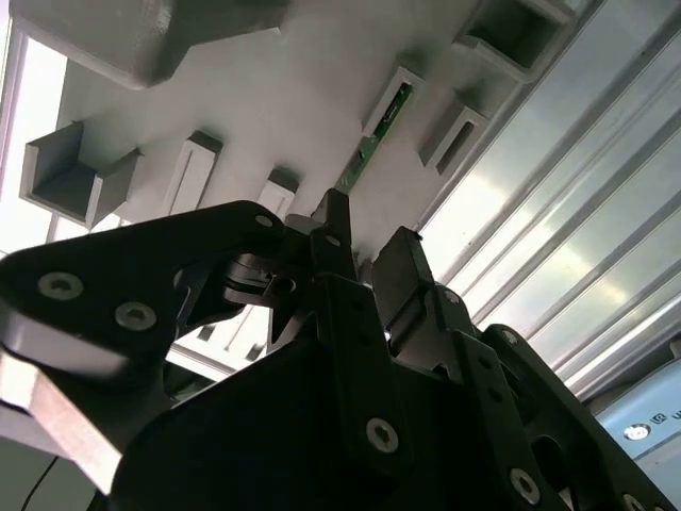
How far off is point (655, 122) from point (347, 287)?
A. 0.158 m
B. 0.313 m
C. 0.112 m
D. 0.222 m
D

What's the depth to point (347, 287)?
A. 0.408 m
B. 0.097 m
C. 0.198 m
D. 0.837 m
B

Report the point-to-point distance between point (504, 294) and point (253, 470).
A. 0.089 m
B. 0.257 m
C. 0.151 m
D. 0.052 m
B

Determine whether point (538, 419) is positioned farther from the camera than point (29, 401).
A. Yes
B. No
A

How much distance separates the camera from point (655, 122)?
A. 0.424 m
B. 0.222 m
B

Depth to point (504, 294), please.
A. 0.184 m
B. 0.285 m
B

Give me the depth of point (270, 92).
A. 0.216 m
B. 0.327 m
A

